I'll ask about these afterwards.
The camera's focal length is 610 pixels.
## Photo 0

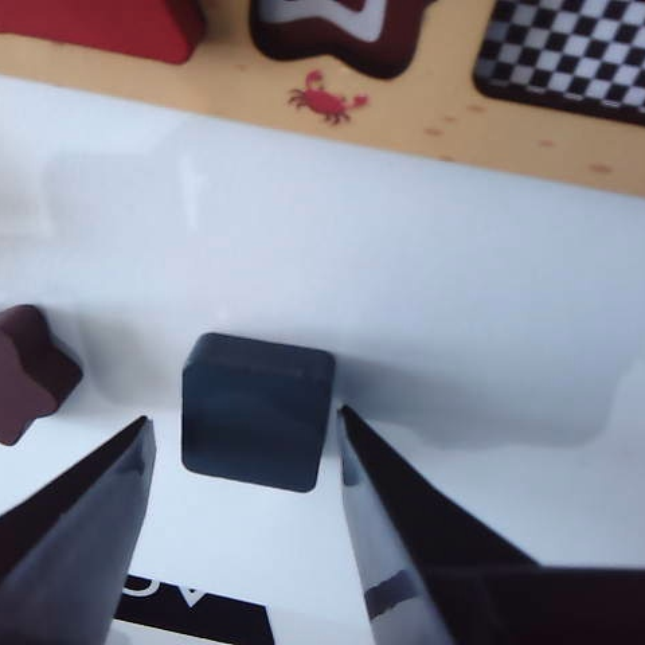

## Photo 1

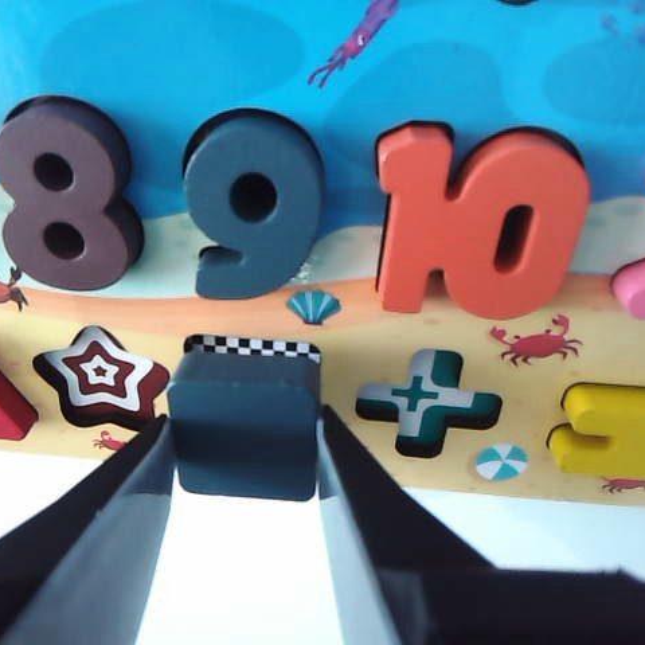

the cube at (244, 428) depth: 13 centimetres
